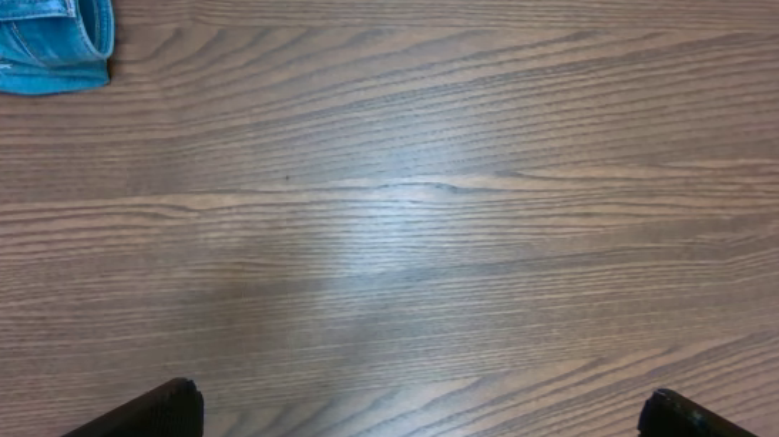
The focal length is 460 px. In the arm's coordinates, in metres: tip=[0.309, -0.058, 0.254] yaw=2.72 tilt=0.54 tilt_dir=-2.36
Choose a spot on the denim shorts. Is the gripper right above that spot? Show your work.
Denim shorts: pixel (37, 34)
Where the gripper would land: (349, 301)
Offset right in the picture ≈ -0.186 m
Offset up in the picture ≈ 0.161 m
Picture right, in the arm's axes = (cos(yaw), sin(yaw)) = (cos(2.72), sin(2.72)) = (-0.912, 0.409)
Picture up, in the arm's axes = (-sin(yaw), cos(yaw)) = (-0.409, -0.912)
Move = offset right × picture right + offset up × picture up = -0.186 × (-0.912, 0.409) + 0.161 × (-0.409, -0.912) = (0.104, -0.223) m
Target = tip + move = (0.309, -0.058) + (0.104, -0.223) = (0.413, -0.281) m
Length of the move = √(0.104² + (-0.223)²) = 0.246 m
Lined up (within 0.02 m)? 0.246 ≥ 0.02, so no
